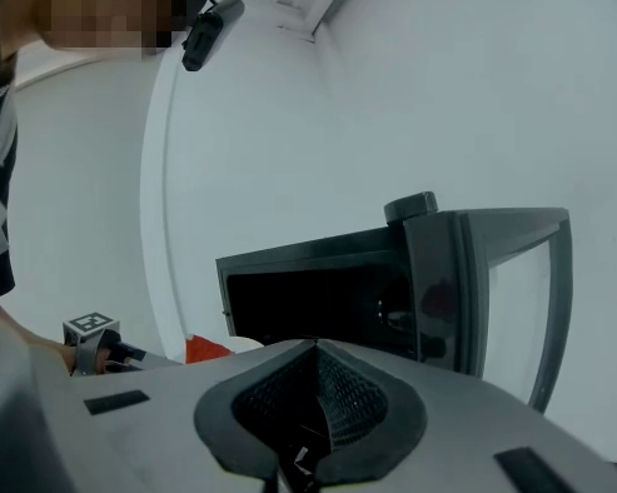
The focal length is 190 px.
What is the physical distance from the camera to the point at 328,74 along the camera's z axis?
1.007 m

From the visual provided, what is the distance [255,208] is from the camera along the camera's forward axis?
80.8 cm

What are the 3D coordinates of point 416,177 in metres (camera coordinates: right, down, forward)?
(0.461, -0.302, 0.720)

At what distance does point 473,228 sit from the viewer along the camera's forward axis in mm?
82

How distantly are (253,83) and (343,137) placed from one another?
601mm

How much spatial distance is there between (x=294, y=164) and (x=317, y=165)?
12.8 centimetres

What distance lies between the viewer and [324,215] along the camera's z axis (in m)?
0.944

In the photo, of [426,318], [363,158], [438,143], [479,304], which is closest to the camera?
[479,304]

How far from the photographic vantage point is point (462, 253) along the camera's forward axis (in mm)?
84

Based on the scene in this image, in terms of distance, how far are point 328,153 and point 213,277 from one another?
859 mm

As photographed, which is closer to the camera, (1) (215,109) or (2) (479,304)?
(2) (479,304)

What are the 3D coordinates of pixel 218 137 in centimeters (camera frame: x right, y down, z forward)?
(-41.6, -50.3, 76.0)

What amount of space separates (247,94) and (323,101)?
0.474m

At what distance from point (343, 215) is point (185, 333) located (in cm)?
91.3

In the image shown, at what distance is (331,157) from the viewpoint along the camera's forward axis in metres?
0.999

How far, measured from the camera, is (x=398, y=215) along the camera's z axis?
119 millimetres

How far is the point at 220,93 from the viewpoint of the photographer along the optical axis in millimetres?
772

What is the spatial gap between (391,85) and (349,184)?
0.560 m

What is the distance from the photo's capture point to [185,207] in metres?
0.687

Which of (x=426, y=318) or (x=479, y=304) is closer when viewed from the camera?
(x=479, y=304)

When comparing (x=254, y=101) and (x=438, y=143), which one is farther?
(x=254, y=101)

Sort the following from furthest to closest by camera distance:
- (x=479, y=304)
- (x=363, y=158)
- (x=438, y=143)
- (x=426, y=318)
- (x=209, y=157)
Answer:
(x=363, y=158) > (x=209, y=157) > (x=438, y=143) > (x=426, y=318) > (x=479, y=304)

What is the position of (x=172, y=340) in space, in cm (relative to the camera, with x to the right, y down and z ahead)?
(-53.8, 36.7, 60.6)
